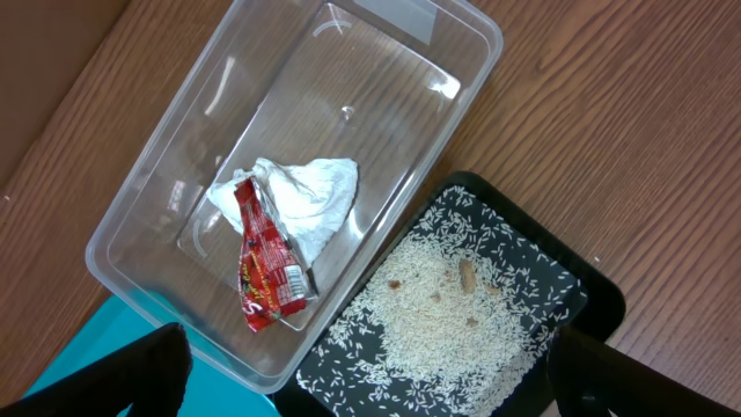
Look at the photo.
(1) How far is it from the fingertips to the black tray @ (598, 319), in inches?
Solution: 12.2 in
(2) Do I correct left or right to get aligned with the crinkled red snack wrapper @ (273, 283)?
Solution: left
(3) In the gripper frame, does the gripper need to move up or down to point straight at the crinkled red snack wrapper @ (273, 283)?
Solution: down
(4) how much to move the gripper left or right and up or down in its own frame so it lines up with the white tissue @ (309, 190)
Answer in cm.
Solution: 5.5 cm to the left; 5.9 cm down
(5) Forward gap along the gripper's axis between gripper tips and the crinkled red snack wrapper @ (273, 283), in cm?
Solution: 21.0 cm
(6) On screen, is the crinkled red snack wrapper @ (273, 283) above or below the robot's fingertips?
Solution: above
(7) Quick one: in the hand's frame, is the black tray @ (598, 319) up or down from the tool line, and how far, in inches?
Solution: 5.9 in down
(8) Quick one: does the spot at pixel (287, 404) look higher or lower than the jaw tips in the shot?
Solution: lower
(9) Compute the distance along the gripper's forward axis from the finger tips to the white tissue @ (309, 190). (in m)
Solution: 0.250 m
